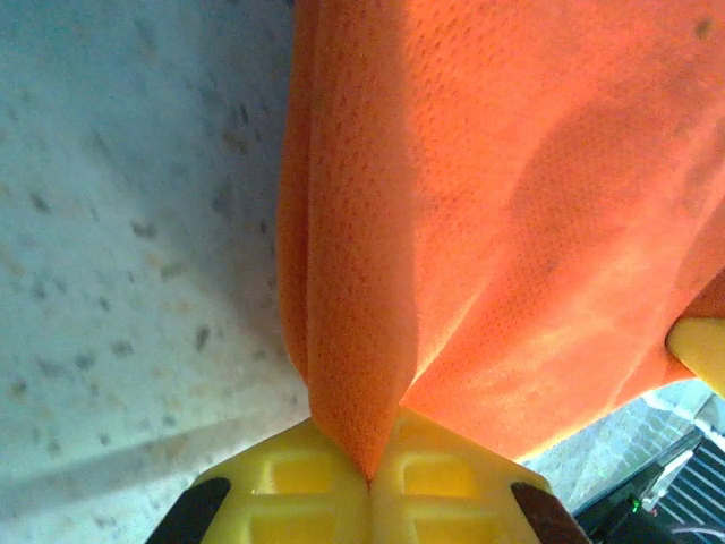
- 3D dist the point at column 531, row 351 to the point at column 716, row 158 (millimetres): 86
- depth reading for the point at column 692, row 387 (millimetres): 368
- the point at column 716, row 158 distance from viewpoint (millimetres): 136
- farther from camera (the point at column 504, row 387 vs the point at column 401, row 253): point at column 504, row 387
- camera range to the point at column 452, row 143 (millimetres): 81
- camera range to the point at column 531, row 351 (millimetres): 125
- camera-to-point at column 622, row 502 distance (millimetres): 388
